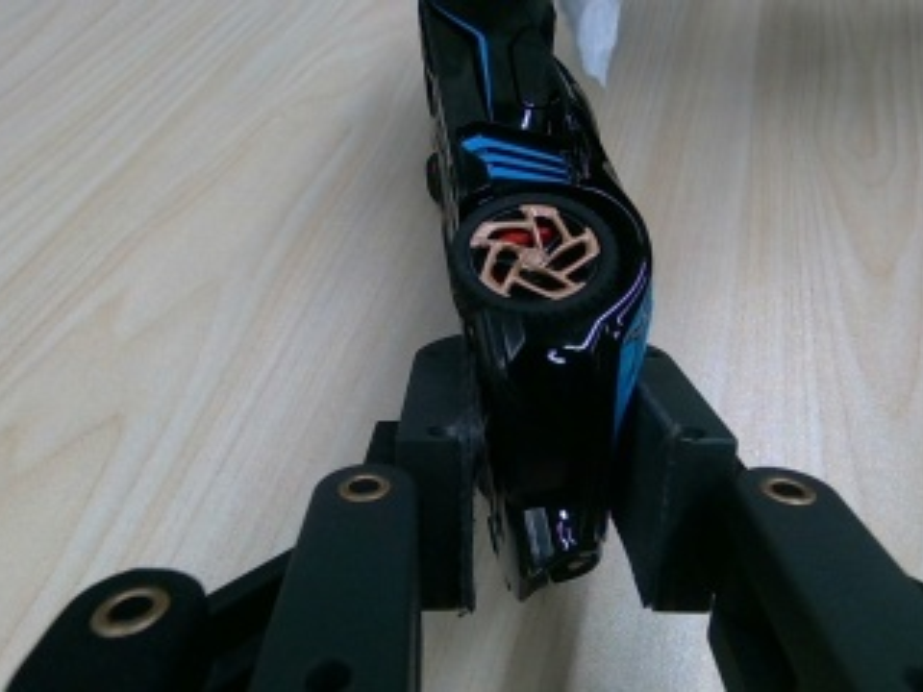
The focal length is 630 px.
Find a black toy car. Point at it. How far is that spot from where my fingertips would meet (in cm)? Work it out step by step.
Where the fingertips would meet: pixel (535, 387), depth: about 11.4 cm
Black toy car: pixel (546, 249), depth: about 7.0 cm
Ahead = object depth - fingertip depth = 7.0 - 11.4 = -4.4 cm
Right of the fingertips: about -0.2 cm
Down from the fingertips: about -1.8 cm
Distance = sqrt(ahead^2 + right^2 + down^2) = sqrt((-4.4)^2 + (-0.2)^2 + (-1.8)^2) = 4.8 cm
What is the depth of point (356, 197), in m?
0.182
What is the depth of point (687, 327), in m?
0.154
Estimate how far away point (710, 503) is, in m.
0.073
